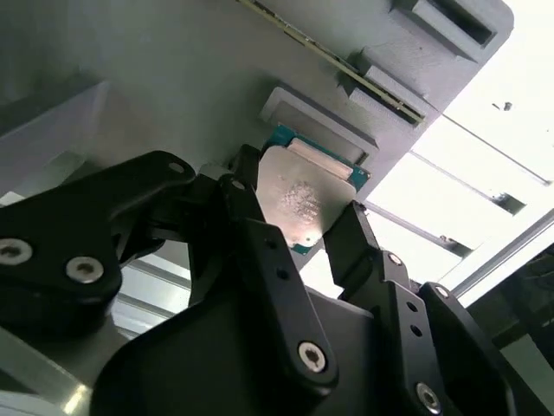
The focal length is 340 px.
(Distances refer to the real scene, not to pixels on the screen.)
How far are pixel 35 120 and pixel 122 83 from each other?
0.050 meters

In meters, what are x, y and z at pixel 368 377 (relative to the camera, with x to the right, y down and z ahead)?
(0.020, 0.036, 0.072)

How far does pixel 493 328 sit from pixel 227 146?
5.708 ft

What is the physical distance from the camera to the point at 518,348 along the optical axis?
1.473 m

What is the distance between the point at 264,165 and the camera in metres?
0.135

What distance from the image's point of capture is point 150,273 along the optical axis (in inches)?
9.41

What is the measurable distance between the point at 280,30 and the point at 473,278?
0.653 feet

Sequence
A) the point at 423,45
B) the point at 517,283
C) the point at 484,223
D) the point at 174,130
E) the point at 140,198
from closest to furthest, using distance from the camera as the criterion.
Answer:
1. the point at 140,198
2. the point at 423,45
3. the point at 174,130
4. the point at 484,223
5. the point at 517,283

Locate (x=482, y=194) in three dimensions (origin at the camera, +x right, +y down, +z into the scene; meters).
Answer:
(0.119, -0.007, 0.195)

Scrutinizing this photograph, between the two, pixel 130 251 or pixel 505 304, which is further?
pixel 505 304

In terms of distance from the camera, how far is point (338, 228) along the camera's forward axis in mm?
148

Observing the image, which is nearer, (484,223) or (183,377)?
(183,377)

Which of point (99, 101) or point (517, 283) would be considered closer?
point (99, 101)

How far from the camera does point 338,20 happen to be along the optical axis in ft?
0.465

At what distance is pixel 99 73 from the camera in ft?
0.517

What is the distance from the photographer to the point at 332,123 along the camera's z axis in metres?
0.156

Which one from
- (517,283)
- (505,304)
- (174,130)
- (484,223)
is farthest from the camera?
(505,304)

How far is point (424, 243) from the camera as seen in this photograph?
21.4 cm

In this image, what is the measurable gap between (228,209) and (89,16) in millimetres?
117

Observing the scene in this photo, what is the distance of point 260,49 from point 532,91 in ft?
0.430

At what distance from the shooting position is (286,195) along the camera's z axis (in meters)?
0.143

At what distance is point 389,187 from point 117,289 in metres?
0.162

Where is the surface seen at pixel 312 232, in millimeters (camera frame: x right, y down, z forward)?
(17, 12, 154)
